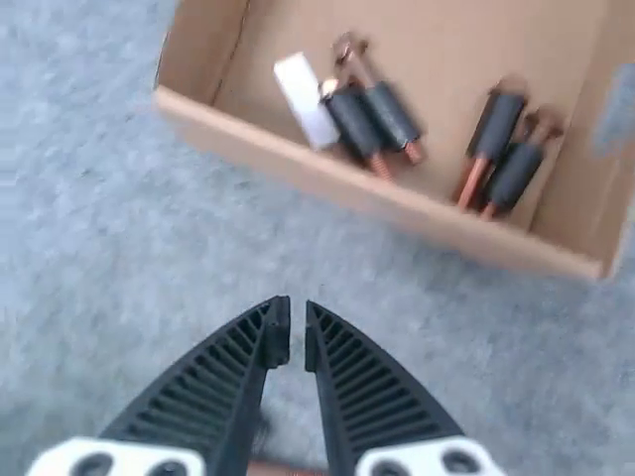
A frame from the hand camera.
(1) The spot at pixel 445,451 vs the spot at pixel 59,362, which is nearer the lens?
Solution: The spot at pixel 445,451
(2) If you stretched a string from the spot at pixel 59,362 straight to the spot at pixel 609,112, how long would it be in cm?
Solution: 29.9 cm
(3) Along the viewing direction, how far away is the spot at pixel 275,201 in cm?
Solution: 23.5 cm
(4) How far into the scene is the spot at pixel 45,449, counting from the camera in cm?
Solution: 22.2 cm
